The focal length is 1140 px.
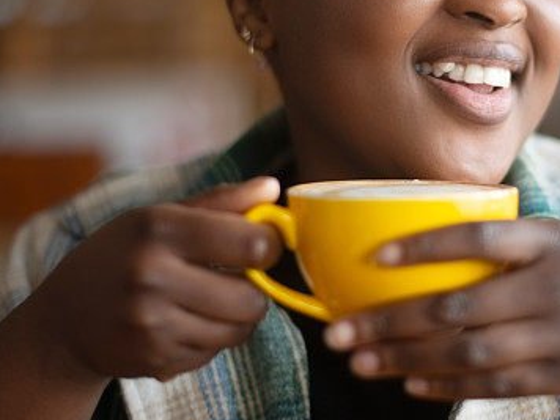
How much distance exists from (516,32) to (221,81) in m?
2.92

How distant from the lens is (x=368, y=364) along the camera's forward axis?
0.67m

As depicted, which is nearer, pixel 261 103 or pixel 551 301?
pixel 551 301

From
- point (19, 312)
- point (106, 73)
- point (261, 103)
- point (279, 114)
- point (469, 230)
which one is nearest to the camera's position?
point (469, 230)

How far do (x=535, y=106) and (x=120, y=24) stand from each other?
2.70 m

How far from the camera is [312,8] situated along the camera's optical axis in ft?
3.32

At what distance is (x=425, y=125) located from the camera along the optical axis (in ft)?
3.12

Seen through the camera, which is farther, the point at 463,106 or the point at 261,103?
the point at 261,103

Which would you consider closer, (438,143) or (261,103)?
(438,143)

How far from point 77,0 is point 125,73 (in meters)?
0.26

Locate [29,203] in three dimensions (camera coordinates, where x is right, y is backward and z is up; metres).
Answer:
(-0.42, -1.99, 0.01)

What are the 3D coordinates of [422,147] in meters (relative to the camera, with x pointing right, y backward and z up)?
(0.12, -0.95, 0.05)

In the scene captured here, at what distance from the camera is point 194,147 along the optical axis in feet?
12.1

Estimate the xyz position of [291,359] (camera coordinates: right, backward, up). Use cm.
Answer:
(1, -105, -14)

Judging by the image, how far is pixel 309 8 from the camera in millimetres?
1018

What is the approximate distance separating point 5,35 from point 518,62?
2.93 m

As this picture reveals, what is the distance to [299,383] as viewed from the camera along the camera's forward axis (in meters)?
1.04

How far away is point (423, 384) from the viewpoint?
669 millimetres

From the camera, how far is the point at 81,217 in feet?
3.97

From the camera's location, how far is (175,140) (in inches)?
145

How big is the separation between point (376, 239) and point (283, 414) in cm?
40

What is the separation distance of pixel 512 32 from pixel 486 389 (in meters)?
0.40

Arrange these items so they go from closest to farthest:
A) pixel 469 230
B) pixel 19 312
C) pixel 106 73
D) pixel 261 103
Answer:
pixel 469 230 → pixel 19 312 → pixel 106 73 → pixel 261 103
